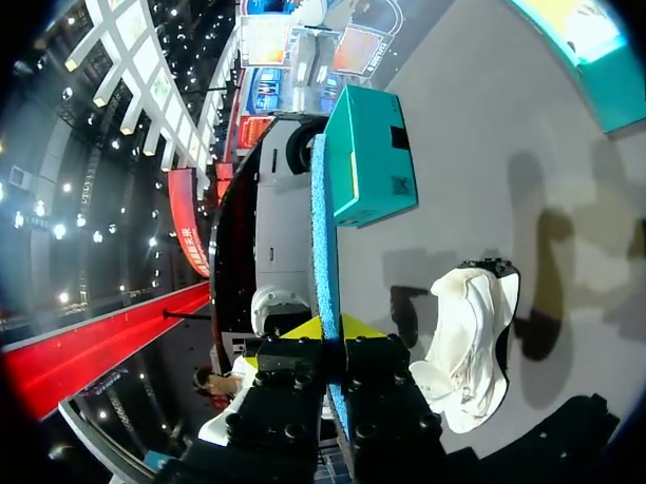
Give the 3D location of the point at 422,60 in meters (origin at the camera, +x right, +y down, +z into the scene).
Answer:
(0.216, -0.402, 0.337)

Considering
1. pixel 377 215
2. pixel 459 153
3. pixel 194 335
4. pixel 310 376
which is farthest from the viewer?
pixel 194 335

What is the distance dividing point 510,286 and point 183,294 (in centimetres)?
712.9

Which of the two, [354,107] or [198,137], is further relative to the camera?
[198,137]

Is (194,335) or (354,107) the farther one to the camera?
(194,335)

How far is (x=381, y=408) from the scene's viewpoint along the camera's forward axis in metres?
0.06

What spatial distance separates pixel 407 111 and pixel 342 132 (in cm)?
25.9

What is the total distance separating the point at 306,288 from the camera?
8.764ft

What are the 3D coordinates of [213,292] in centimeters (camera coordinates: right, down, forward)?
(-134.0, 62.5, 247.0)

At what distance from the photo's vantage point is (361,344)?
0.281 ft

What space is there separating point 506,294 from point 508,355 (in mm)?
103

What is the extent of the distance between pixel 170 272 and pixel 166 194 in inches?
91.35

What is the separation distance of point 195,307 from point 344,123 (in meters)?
7.08

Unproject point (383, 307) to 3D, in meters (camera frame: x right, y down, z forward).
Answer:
(0.174, 0.191, 0.614)

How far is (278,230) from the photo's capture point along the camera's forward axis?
2634mm

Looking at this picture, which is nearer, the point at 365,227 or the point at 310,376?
the point at 310,376

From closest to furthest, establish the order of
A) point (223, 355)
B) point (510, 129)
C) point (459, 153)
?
point (510, 129)
point (459, 153)
point (223, 355)

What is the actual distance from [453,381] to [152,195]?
22.498 ft

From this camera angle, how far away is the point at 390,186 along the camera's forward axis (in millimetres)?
429

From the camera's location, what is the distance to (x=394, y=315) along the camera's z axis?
0.55 meters

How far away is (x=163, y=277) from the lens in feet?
17.34

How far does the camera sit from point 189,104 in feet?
17.50

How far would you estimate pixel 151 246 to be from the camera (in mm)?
4863
